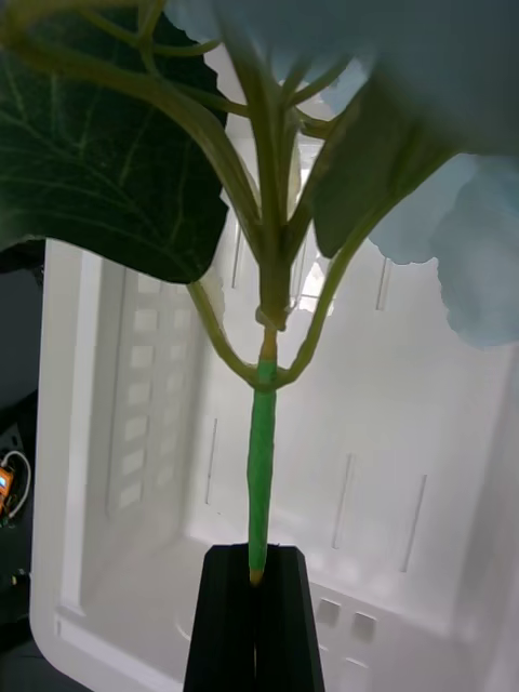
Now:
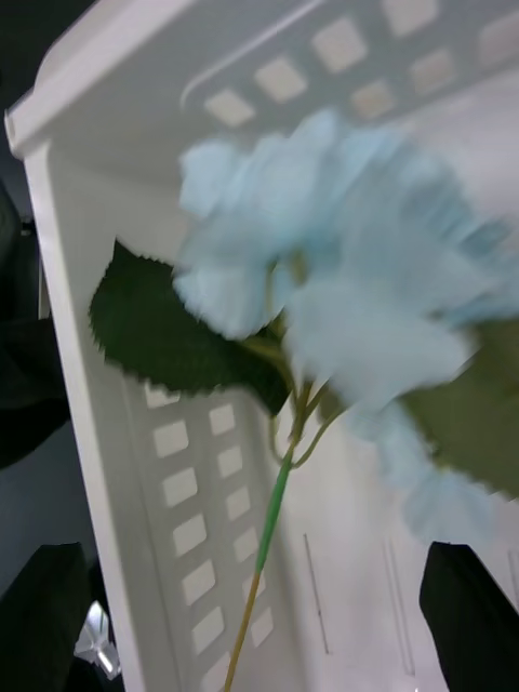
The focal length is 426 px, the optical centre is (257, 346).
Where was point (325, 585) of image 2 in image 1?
[220, 457]
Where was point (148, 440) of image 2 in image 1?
[131, 314]
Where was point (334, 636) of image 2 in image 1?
[215, 492]
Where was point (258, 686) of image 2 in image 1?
[153, 512]
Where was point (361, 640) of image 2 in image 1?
[234, 497]
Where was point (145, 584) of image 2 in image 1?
[103, 415]
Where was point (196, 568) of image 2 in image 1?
[136, 417]
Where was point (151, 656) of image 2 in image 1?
[95, 465]
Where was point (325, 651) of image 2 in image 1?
[205, 502]
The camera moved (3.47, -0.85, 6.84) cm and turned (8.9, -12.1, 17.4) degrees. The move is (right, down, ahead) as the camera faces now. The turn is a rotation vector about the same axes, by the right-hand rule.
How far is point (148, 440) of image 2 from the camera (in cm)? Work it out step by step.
Match in image 1: (131, 314)
Lens distortion: small
Corrected for the turn = (131, 314) rotated by (-8.9, 12.1, -17.4) degrees = (229, 404)
Shift in x = 229 - 148 = 81 px
Pixels from centre = 229 - 257 = -28 px
Depth = (focal length · move right - pixels from centre · move ahead) / shift = (426 · 3.47 - (-28) · 6.84) / 81 = (1478.22 - (-191.52)) / 81 = 1669.74 / 81 = 20.6 cm
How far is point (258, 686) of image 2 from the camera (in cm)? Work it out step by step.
Match in image 1: (153, 512)
Lens distortion: too large to triangulate
Estimated depth ≈ 23.8 cm
